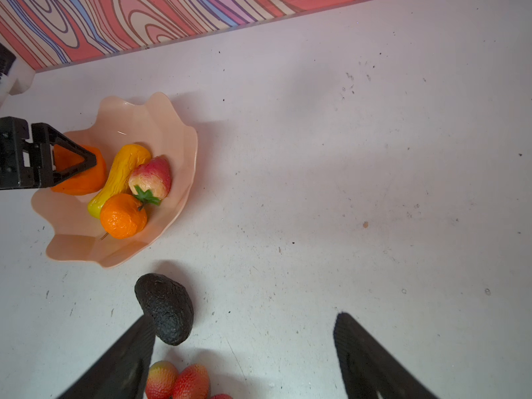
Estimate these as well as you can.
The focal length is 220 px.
Question: If the goal is to get the bowl at column 148, row 125 nearer the photo's vertical midline, should I tap its left or right side?
Answer: left

Question: If you read the photo like a line of English text, does the yellow-orange gourd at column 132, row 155 come before or after the middle?
Answer: before

Question: If the gripper swept sideways toward the yellow-orange gourd, which of its sides, right or left, would the gripper reach last, as seen from the camera?
Answer: left

